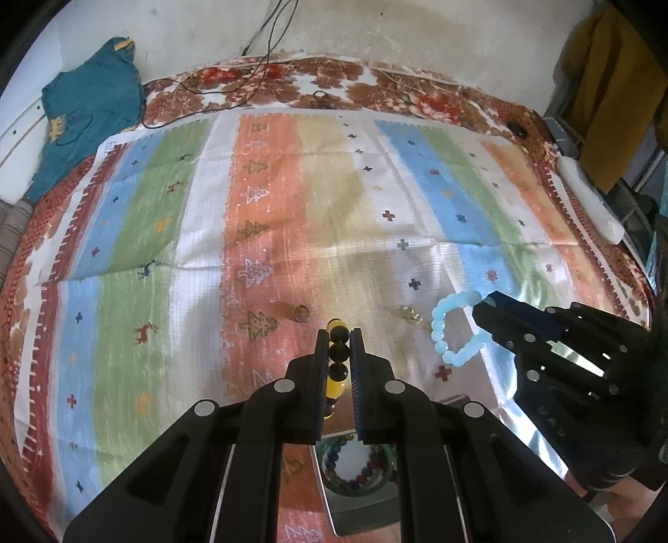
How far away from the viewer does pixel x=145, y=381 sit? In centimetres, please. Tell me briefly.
Pixel x=145, y=381 appears at a camera distance of 19.6 centimetres.
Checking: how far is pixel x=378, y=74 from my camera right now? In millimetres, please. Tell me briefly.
Pixel x=378, y=74 sits 626 millimetres from the camera.
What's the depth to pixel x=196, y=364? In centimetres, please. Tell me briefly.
The range from the camera to pixel x=196, y=364 is 21.9 centimetres.
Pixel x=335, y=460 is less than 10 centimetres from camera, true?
No
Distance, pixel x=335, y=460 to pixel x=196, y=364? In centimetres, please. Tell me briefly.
Straight-line distance, pixel x=335, y=460 to pixel x=196, y=364: 16.6 centimetres.
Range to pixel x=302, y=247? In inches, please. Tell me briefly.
The distance between the lens and pixel x=302, y=247 is 12.4 inches.
